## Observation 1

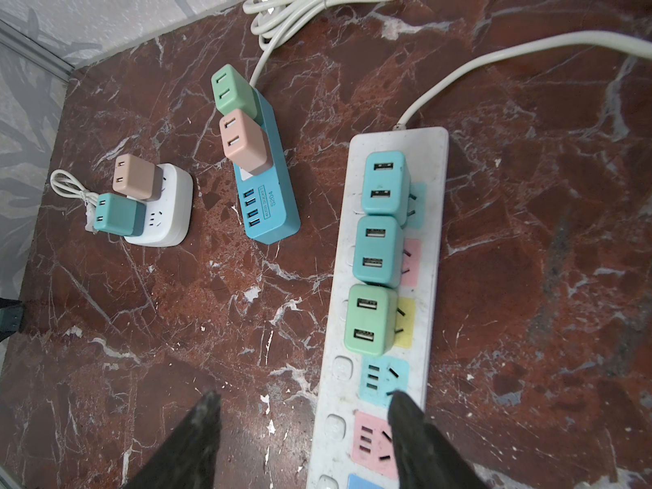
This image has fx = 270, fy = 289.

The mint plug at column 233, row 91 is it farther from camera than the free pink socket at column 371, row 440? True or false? true
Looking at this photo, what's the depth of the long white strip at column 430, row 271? 21.1 centimeters
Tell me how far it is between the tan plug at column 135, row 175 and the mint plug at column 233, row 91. 15.6 centimeters
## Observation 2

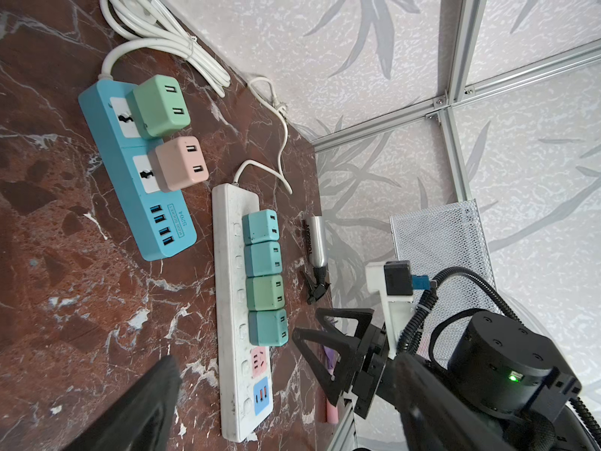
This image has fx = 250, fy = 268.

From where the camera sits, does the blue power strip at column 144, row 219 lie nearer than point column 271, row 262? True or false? true
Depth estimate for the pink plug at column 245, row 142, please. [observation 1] 23.6 centimeters
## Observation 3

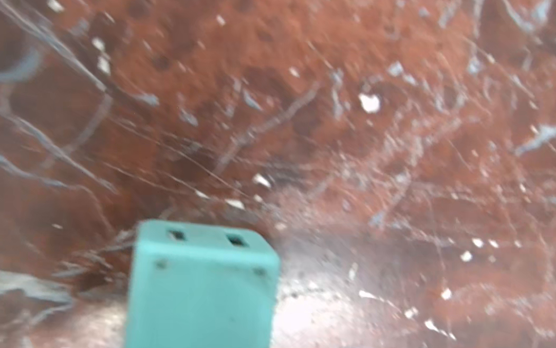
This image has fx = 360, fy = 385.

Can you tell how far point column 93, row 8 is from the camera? 9.5 centimeters
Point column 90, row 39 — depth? 9.5 centimeters
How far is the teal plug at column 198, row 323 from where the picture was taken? 9.5 centimeters
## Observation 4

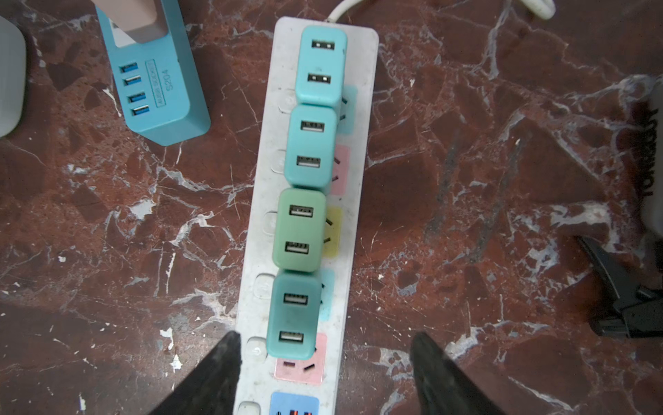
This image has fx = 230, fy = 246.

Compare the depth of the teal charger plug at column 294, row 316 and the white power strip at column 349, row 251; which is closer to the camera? the teal charger plug
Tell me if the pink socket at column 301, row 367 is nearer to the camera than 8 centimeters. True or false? false
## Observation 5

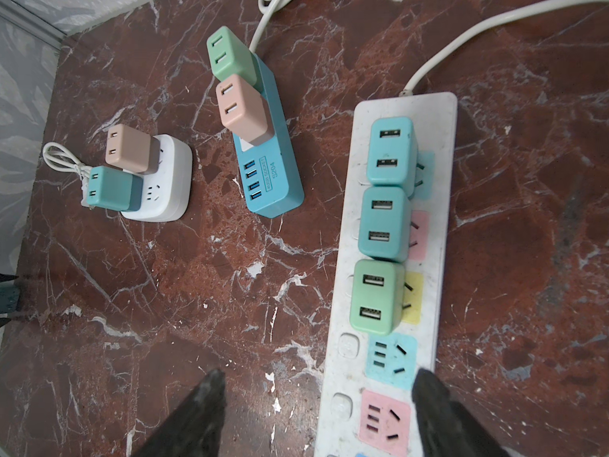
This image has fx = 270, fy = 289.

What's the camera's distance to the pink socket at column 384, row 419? 19.1 centimeters
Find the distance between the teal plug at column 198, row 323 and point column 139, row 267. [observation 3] 2.2 centimeters
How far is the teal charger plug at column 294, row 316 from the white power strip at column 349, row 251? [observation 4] 6.3 centimeters
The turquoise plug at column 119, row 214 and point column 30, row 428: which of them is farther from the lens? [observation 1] point column 30, row 428
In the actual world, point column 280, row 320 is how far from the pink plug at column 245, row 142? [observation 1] 16.5 centimeters
